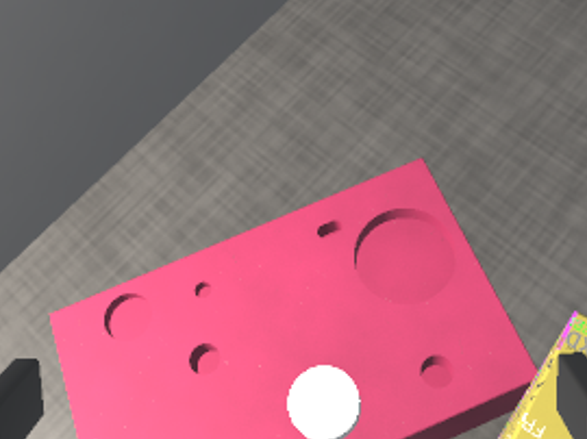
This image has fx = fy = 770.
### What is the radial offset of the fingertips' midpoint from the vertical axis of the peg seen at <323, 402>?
2.5cm

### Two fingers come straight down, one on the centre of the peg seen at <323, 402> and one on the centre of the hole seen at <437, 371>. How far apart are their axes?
4.7cm

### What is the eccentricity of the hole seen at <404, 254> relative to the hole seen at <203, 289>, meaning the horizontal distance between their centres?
8.9cm

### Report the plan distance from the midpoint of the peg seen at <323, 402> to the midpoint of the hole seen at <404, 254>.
7.2cm

